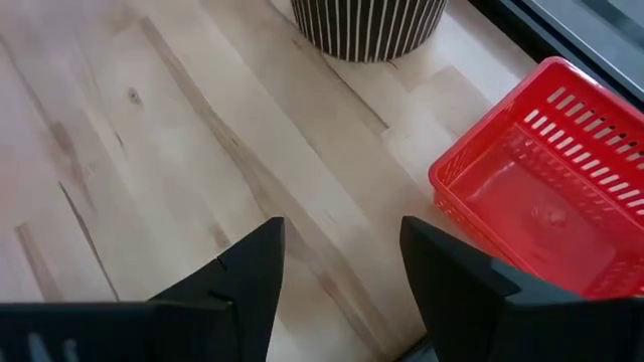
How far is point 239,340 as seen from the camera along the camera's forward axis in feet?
0.208

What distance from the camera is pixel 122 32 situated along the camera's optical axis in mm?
293

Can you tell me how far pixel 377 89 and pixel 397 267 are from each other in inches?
5.30

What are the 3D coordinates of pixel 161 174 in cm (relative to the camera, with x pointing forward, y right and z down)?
(25.1, -12.2, -0.4)

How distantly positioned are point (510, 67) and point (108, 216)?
32.8 cm

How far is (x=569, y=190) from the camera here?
225 mm

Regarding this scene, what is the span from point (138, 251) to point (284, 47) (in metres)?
0.196

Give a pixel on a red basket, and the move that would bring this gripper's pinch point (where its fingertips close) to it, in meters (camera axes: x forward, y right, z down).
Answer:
(539, 186), offset (0.118, 0.143, -0.014)

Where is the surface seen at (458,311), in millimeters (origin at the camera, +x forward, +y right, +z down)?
(72, 31, 29)

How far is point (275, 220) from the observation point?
104mm

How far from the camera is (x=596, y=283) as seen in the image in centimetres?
21.3

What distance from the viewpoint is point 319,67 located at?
10.51 inches

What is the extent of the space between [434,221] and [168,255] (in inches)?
7.43

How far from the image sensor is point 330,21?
0.755 ft

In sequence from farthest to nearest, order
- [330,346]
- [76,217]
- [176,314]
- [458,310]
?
1. [76,217]
2. [330,346]
3. [458,310]
4. [176,314]

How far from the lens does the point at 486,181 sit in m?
0.231

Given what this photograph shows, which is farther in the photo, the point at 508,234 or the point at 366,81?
the point at 366,81

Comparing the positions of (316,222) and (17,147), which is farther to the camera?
(17,147)
